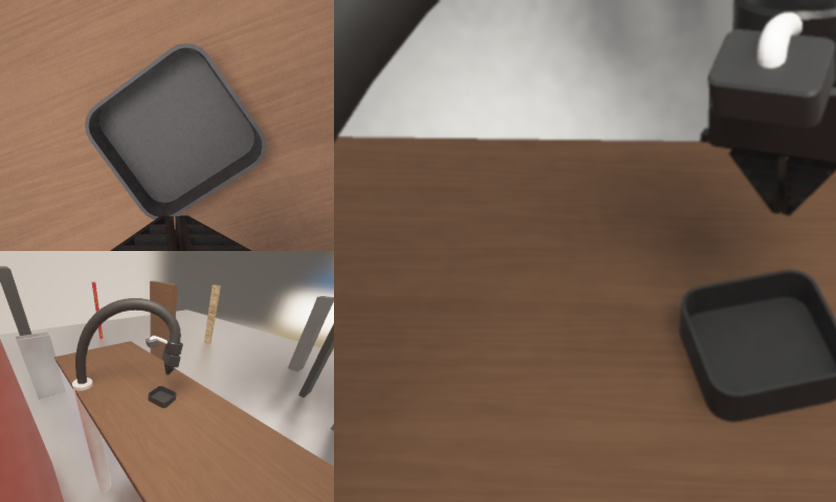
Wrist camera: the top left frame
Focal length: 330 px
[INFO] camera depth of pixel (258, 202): 26.5 cm
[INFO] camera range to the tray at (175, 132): 25.8 cm
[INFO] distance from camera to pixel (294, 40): 24.5 cm
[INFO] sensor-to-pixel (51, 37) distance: 25.6 cm
